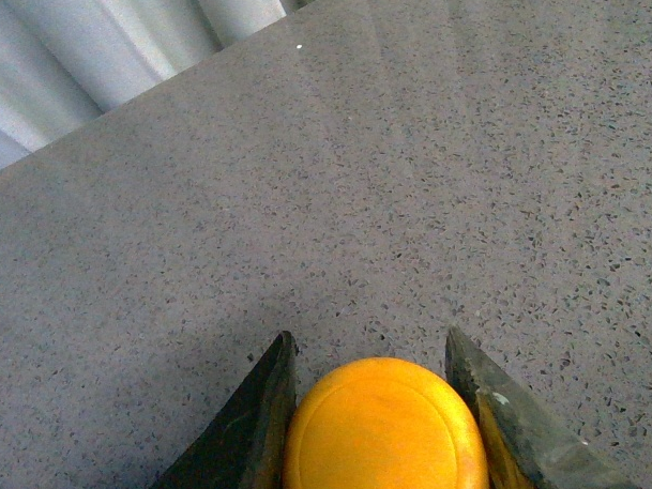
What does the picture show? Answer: A smooth, rounded orange object sits between two dark gripper fingers, with a speckled grey surface beyond and something pale at the top left.
Give me the range from the camera to the point at (384, 433). (Unit: millimeters) Return JSON. Answer: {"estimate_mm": 72}
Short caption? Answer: Rounded orange object between gripper fingers
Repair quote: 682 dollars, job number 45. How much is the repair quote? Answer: The repair quote is 682 dollars.
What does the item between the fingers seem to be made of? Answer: It seems to be made of smooth plastic.
